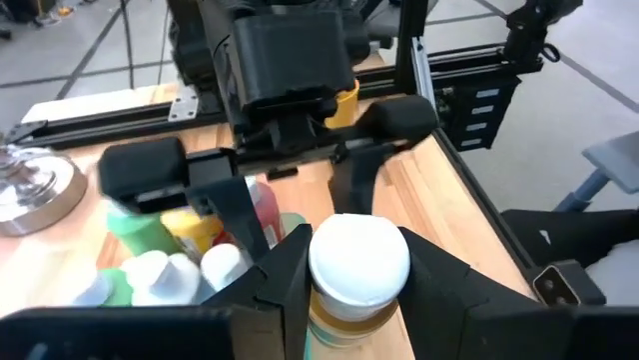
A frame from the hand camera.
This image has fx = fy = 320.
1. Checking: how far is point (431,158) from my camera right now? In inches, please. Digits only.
19.7
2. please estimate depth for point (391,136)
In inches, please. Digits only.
7.7
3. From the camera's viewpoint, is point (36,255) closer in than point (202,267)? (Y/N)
N
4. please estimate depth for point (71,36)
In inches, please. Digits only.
119.8
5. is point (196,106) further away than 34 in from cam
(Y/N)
N
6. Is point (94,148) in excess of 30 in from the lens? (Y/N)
N
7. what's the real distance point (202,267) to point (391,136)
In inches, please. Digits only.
6.0
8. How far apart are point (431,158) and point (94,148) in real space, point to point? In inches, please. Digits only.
23.0
